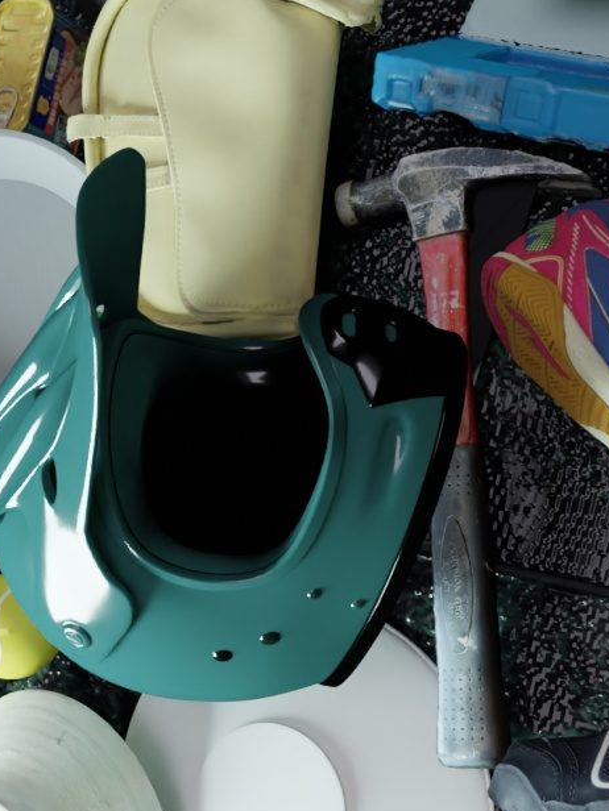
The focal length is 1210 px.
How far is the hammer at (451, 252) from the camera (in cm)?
62.8
